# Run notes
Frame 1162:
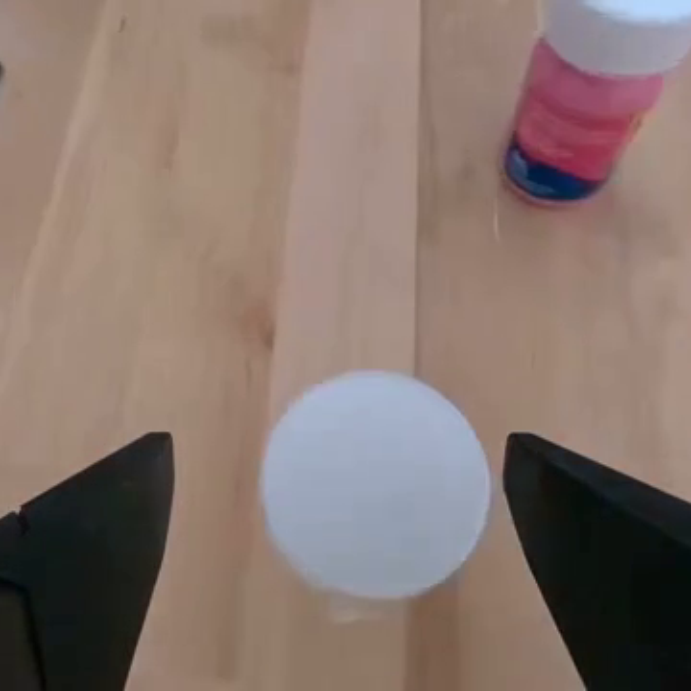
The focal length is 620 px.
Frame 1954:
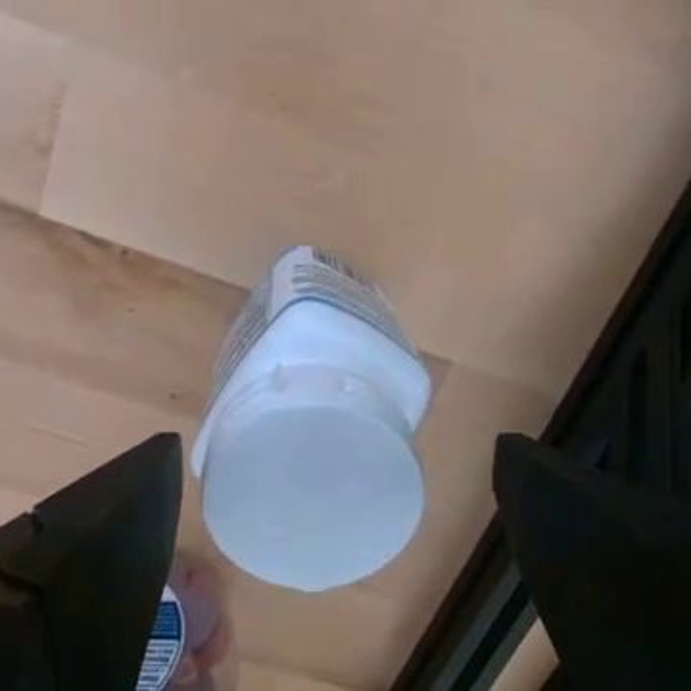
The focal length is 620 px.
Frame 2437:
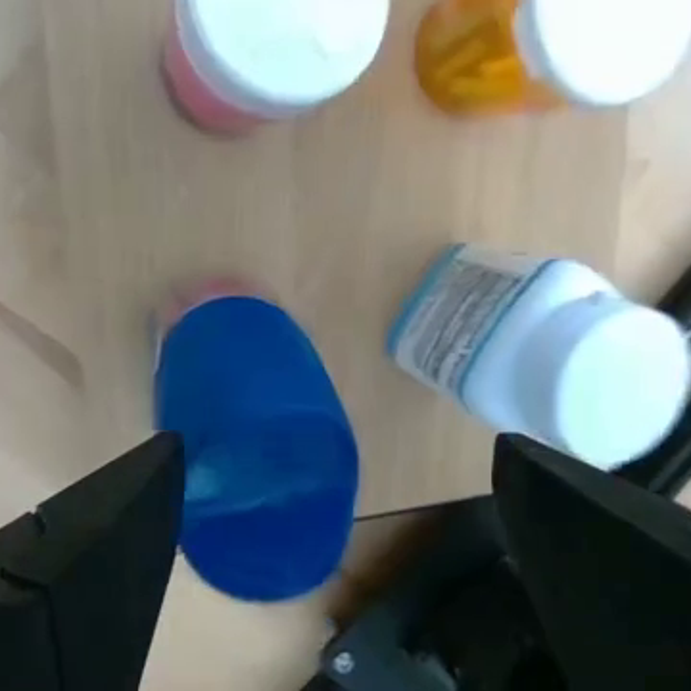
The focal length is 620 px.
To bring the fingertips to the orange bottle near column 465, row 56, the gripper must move 3.9 cm right, 7.2 cm up and 9.5 cm forward.
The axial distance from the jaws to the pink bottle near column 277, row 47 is 2.8 cm.
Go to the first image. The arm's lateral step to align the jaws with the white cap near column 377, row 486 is 0.7 cm right.
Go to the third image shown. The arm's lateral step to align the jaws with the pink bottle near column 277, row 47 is 1.2 cm left.
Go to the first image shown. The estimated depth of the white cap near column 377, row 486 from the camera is 12.1 cm.
